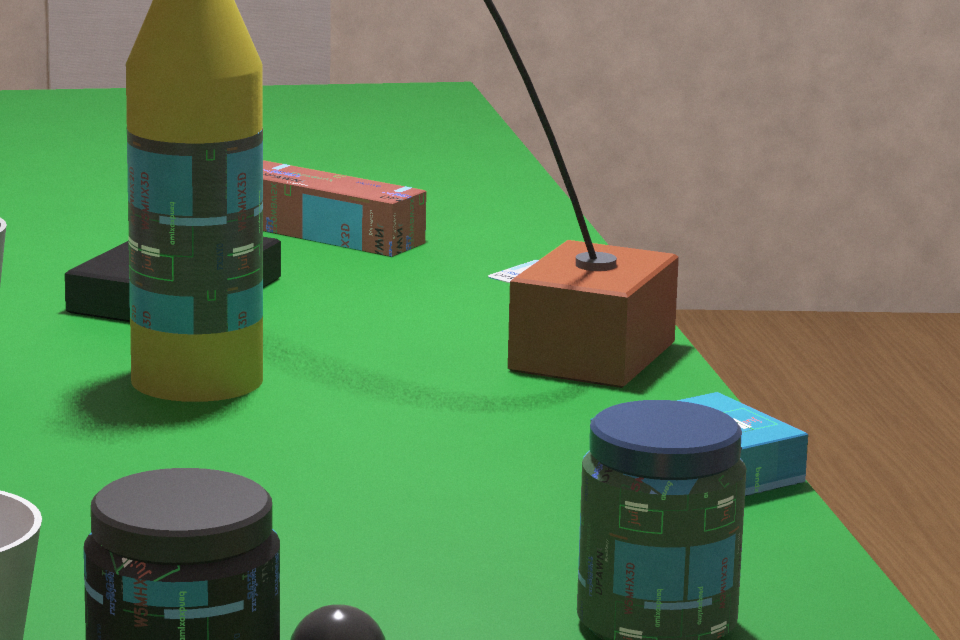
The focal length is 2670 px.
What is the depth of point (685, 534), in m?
1.177
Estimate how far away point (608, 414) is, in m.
1.209
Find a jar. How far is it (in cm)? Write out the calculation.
Position in the image: (182, 558)
Edge pixels: (84, 554), (279, 554)
Size in the image = 279 - 84 = 195 px
Real size ≈ 7.9 cm
Depth = focal length · real size / size in the image = 2670 · 7.9 / 195 = 108.2 cm
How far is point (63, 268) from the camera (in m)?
1.753
